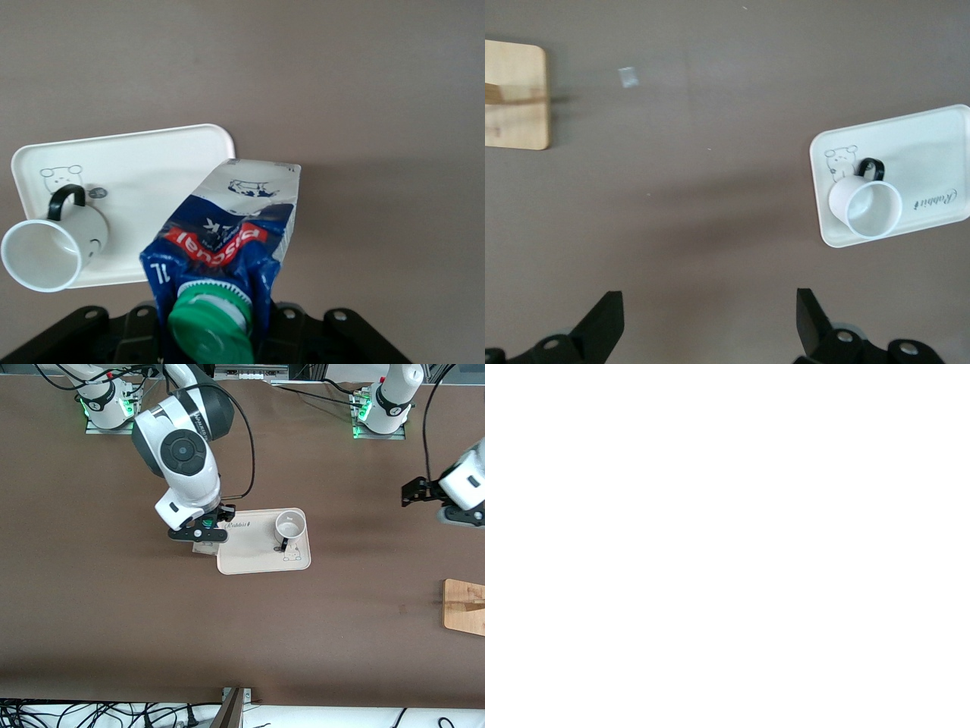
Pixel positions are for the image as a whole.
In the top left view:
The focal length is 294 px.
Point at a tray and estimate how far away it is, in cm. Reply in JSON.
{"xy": [151, 164], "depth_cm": 40.8}
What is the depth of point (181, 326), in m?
0.095
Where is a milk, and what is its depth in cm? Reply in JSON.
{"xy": [227, 227], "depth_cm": 12.9}
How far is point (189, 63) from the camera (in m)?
0.378
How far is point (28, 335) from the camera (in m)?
0.478
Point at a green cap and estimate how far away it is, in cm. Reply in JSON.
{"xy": [212, 326], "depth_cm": 9.2}
